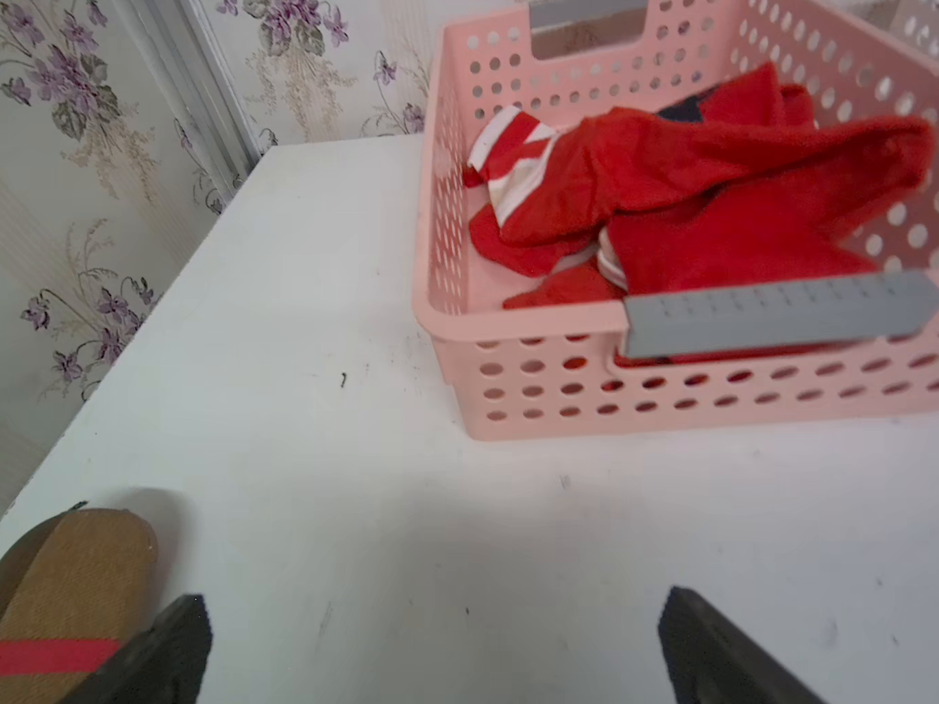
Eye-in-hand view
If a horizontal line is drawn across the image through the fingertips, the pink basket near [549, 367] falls above it.
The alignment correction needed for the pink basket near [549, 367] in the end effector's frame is 3.9 cm right and 1.2 cm up.
